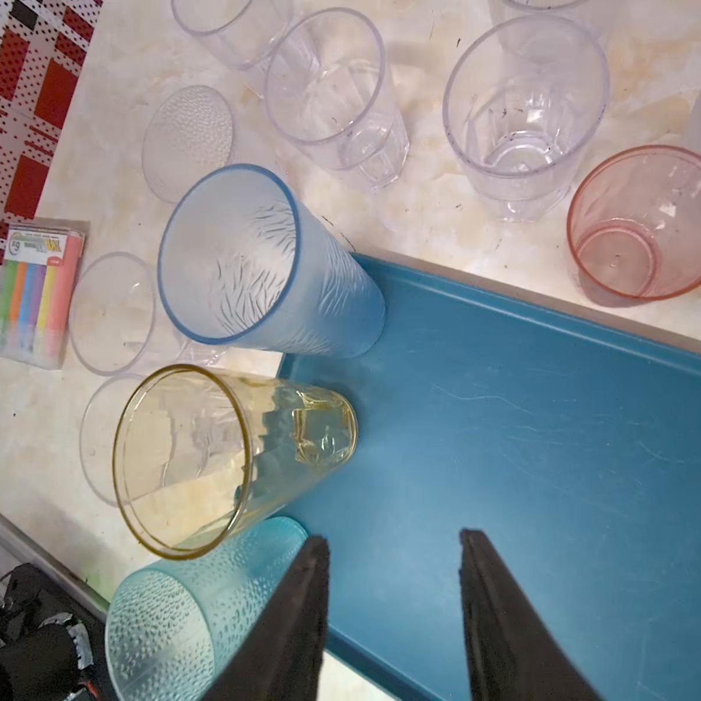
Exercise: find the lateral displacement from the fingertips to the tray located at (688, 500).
0.181 meters to the right
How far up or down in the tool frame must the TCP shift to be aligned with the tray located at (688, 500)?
0.099 meters down
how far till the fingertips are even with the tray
0.114 meters
